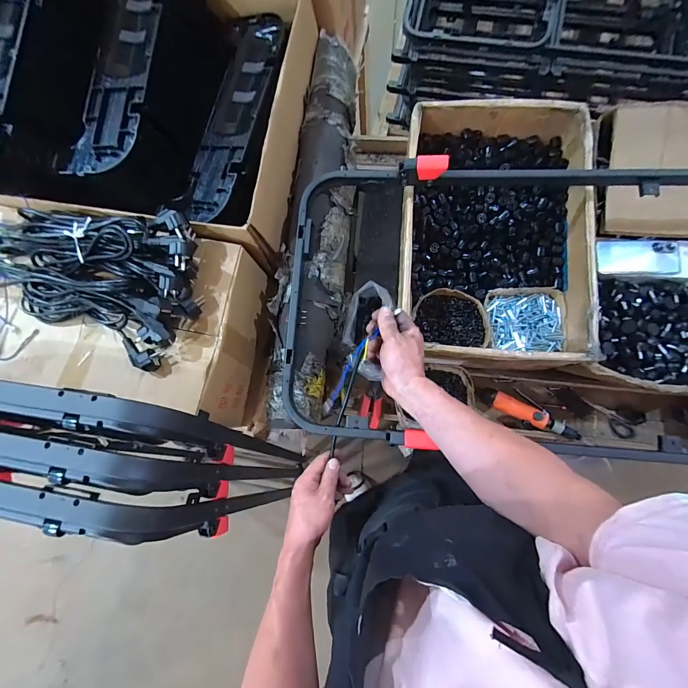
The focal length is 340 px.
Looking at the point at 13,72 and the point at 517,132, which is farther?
the point at 517,132

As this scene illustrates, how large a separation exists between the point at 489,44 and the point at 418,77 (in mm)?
265

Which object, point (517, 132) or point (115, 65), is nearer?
point (115, 65)

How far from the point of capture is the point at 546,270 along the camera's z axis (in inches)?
28.86

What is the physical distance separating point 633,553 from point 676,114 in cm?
89.0

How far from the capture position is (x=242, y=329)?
65.9cm

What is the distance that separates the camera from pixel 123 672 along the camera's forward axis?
4.685 feet

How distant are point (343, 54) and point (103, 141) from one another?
0.532m

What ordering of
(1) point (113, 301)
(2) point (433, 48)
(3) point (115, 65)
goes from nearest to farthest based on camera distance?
(1) point (113, 301), (3) point (115, 65), (2) point (433, 48)

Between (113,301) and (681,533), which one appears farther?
(113,301)

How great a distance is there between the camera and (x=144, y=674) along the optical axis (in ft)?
4.649

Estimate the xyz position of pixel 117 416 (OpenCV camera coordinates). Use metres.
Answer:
(-0.312, 0.099, 0.469)

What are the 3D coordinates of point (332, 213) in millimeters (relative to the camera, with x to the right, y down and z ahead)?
(-23, -255, 666)

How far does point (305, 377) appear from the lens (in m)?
0.632

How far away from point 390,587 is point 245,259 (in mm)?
539

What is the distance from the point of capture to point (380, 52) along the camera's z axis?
1.780 metres

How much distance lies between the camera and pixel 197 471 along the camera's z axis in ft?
1.894

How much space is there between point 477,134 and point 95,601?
7.276ft

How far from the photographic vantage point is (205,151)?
677 mm

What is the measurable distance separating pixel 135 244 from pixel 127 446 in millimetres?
323

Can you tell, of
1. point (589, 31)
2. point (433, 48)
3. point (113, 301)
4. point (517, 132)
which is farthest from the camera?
point (589, 31)

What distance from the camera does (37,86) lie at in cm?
59.0

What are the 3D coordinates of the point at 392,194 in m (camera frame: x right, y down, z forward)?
(0.124, -0.380, 0.867)
